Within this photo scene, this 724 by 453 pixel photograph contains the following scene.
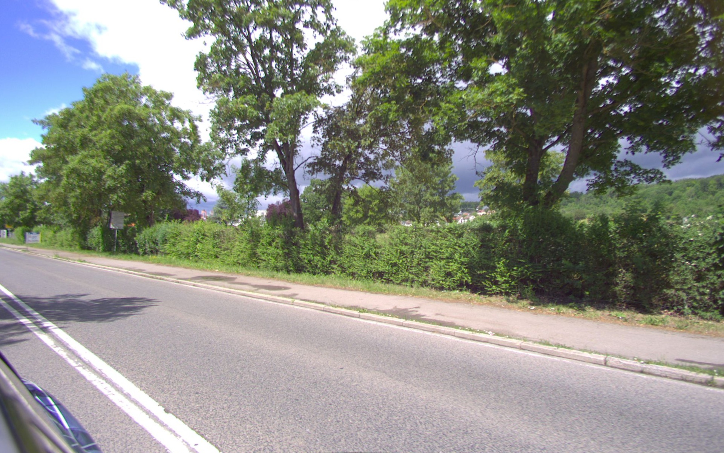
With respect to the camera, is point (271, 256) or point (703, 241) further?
point (271, 256)

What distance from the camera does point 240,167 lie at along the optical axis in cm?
1924

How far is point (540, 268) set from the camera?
28.2 ft

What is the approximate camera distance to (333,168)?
16435mm

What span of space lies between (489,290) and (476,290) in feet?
1.48

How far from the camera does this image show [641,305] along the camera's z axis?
307 inches

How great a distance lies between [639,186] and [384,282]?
865 centimetres

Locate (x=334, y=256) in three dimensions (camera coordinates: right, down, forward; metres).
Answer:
(-0.75, 1.05, 13.13)

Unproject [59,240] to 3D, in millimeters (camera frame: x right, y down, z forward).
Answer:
(-31860, 1603, 40428)

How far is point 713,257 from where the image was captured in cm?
677

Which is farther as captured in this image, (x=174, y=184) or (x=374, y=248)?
(x=174, y=184)

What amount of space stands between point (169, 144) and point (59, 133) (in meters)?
9.88

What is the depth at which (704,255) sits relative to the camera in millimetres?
6918

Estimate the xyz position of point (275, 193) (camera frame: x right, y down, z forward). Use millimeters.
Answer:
(-3993, -1525, 18667)

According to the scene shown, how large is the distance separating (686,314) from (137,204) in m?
29.6

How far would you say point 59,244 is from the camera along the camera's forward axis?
4080cm

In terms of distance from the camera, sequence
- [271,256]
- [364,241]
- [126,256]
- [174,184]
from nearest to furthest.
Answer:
[364,241] → [271,256] → [126,256] → [174,184]

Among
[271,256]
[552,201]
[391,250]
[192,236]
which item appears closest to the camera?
[552,201]

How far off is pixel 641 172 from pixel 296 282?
1126cm

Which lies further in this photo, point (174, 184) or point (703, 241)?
point (174, 184)

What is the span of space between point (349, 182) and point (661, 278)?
11.4m

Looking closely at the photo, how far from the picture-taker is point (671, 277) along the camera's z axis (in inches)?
291

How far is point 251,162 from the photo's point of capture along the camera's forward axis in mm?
17578
